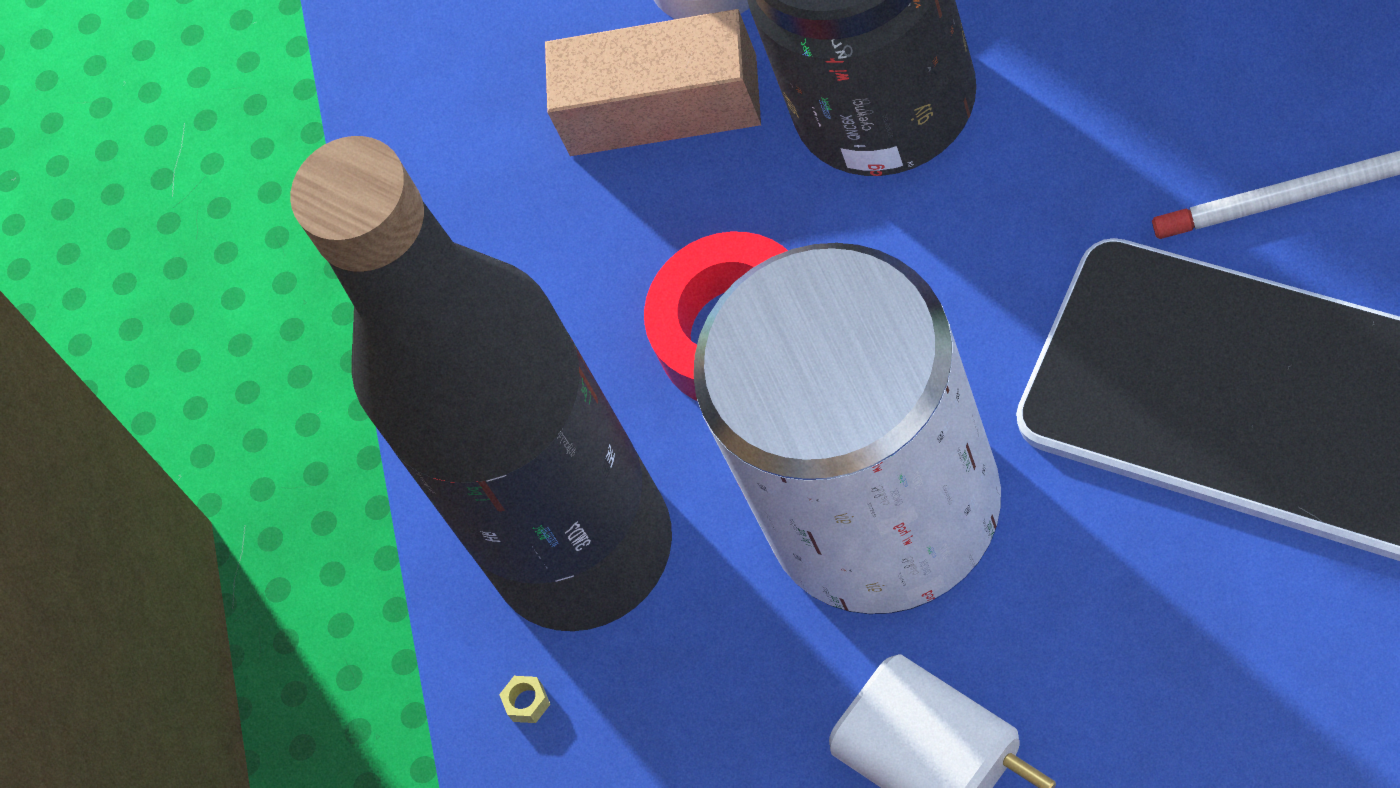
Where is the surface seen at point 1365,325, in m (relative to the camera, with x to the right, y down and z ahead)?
(0.203, -0.021, 0.945)

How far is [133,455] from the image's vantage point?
160.7 centimetres

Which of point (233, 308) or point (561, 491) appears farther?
point (233, 308)

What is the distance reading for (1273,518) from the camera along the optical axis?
929 mm

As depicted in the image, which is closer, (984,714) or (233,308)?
(984,714)

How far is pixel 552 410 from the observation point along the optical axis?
2.819 feet

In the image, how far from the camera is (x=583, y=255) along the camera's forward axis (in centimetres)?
102.8

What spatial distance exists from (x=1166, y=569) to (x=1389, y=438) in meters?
0.077

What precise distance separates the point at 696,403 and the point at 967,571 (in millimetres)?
111

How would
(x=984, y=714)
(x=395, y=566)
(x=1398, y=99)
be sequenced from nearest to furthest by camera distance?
(x=984, y=714) < (x=1398, y=99) < (x=395, y=566)

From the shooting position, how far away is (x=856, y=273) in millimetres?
875

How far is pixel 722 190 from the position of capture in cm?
102.7

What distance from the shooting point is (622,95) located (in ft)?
3.330

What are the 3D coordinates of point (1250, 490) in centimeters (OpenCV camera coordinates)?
(16.6, 2.9, 93.0)

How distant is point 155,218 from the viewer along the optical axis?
181.4 cm

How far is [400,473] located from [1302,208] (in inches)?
11.87

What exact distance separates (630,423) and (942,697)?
148mm
